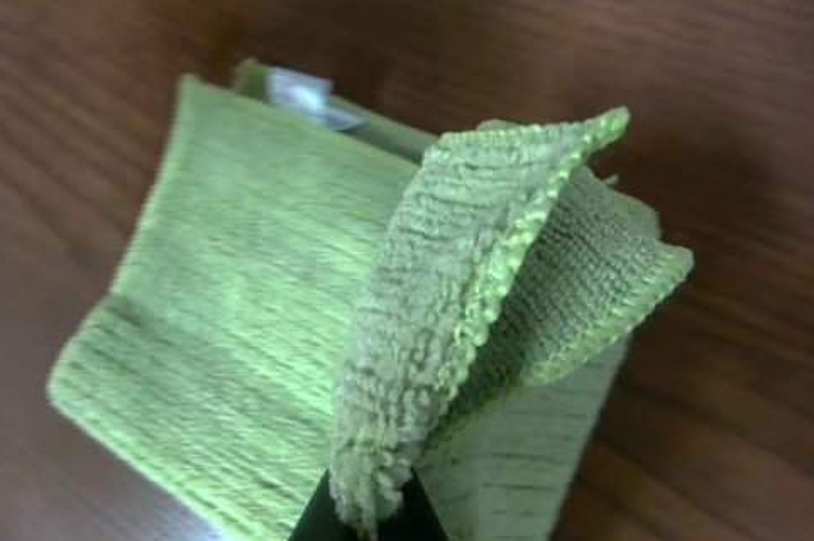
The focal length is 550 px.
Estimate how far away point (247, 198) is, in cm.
19.5
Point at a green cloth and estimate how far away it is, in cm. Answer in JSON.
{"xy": [388, 288], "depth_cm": 9.4}
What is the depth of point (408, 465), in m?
0.080
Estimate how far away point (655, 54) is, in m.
0.181
